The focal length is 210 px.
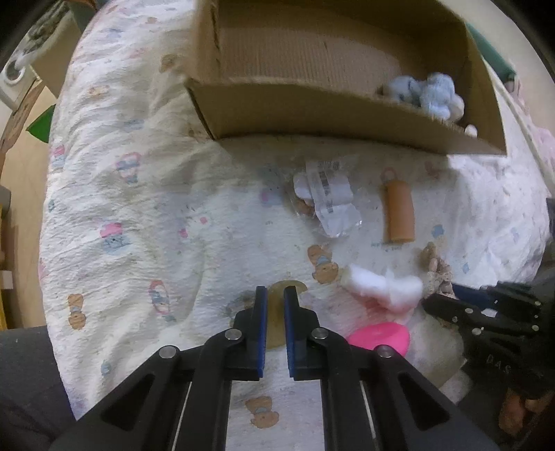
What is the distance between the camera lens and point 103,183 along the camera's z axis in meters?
0.113

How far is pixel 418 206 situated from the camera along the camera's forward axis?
6.19 inches

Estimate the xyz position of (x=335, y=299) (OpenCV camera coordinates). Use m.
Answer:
(0.041, 0.042, 0.134)

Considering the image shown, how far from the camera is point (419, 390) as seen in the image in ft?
0.144

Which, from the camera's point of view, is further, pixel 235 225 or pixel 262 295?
pixel 235 225

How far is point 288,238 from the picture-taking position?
0.135 metres

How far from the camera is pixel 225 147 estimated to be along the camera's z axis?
133mm

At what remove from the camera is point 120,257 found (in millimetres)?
119

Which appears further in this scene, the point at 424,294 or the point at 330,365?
the point at 424,294

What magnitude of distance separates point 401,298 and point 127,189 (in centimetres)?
18.9

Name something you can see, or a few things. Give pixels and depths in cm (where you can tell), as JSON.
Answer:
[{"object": "quilt", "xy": [139, 226], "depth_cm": 11.8}, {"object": "crinkled clear wrapper", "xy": [326, 201]}, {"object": "open cardboard box", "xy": [312, 104], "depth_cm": 8.4}, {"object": "fuzzy blue plush", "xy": [430, 94], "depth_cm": 11.4}]

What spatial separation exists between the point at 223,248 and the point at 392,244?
12.3cm

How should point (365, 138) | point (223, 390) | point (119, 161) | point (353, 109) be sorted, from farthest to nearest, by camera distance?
point (365, 138)
point (119, 161)
point (353, 109)
point (223, 390)

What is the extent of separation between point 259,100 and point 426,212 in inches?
6.61

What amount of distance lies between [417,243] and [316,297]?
100mm

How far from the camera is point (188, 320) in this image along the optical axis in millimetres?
116

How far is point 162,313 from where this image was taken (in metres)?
0.119

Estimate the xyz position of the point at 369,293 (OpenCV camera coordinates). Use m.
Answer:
(0.056, 0.034, 0.115)
